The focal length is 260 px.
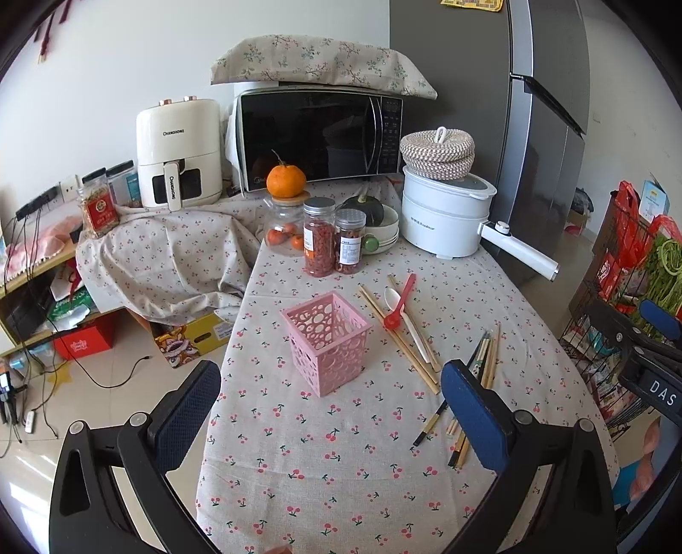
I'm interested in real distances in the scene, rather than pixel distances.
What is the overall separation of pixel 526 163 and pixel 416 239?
1.331 ft

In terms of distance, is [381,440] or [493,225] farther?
[493,225]

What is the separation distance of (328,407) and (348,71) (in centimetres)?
70.5

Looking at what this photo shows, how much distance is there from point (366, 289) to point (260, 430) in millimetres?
318

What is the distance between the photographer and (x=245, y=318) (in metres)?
0.427

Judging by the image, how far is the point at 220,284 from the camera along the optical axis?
26.65 inches

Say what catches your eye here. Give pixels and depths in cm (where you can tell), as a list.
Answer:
- pink perforated holder [326,341]
- air fryer [179,151]: 48.5 cm
- microwave [318,137]: 58.1 cm

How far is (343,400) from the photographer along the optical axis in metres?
0.317

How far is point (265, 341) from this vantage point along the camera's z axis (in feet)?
1.284

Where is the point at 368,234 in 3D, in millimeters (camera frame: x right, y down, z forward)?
(74, -112, 538)

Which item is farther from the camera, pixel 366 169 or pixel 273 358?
pixel 366 169

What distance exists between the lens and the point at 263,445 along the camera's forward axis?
26.1 centimetres

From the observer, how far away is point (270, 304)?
456 millimetres

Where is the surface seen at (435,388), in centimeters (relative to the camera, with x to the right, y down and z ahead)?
(14.0, 13.9, 32.1)

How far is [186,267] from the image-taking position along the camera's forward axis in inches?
23.70

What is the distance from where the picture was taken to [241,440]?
263 mm

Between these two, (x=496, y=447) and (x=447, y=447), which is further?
(x=447, y=447)

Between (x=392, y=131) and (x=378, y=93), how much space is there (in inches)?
4.91
